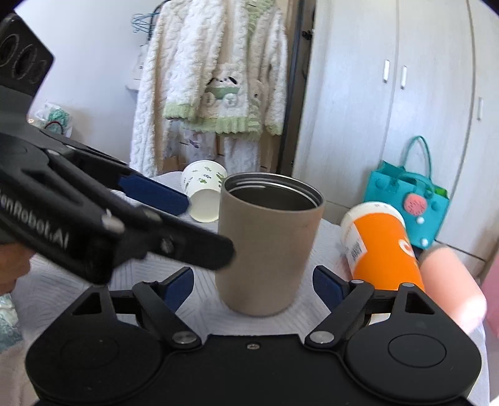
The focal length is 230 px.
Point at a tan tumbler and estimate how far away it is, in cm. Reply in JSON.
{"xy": [271, 215], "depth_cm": 13.5}
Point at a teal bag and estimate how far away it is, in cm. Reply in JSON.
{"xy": [421, 202], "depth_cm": 57.1}
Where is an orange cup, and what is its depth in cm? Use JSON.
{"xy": [380, 254], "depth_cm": 18.6}
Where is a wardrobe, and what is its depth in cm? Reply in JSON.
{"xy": [395, 71], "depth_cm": 61.8}
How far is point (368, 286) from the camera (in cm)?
8.8
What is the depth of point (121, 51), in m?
0.922
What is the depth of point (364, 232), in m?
0.215
